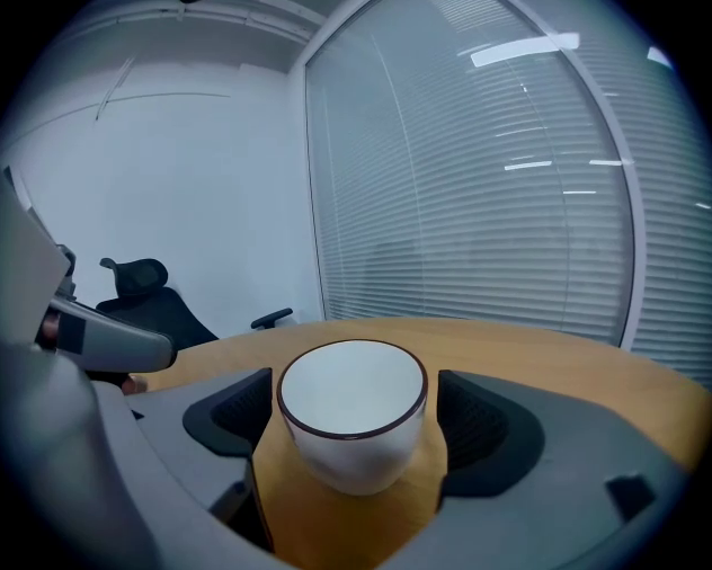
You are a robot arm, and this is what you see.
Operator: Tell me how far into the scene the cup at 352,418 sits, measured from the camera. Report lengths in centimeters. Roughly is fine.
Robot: 6 centimeters
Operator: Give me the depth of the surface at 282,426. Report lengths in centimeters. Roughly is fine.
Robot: 14 centimeters
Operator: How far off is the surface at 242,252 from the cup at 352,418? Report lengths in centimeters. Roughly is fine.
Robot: 100 centimeters
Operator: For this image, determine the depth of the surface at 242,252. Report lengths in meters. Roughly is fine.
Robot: 0.81 meters
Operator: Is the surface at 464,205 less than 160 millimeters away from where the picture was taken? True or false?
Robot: false
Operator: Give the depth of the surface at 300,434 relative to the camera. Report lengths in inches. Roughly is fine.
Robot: 3 inches
